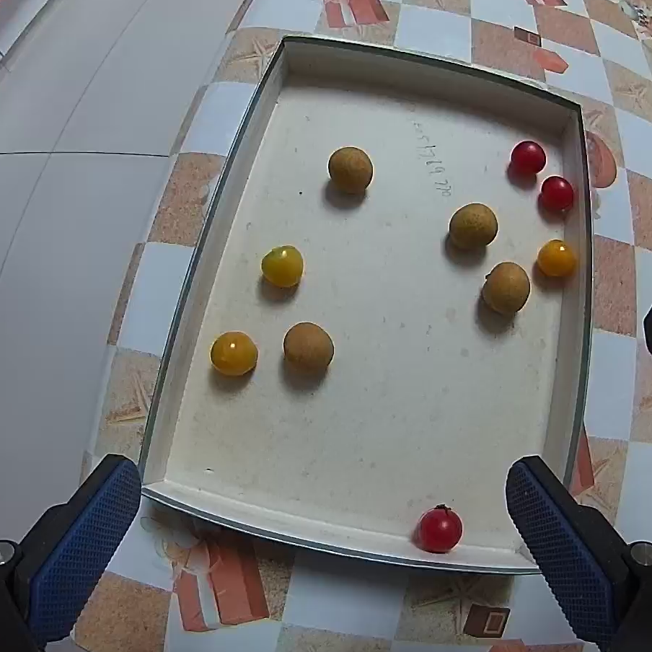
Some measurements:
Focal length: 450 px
If the small yellow tomato at (231, 353) and the red cherry tomato at (440, 529) exchange spots in this image, where does the red cherry tomato at (440, 529) sit relative to the small yellow tomato at (231, 353), left or right?
left

Suppose the red cherry tomato at (440, 529) is to be moved into the small yellow tomato at (231, 353)'s column of the photo. Is the needed shift toward the left?
yes

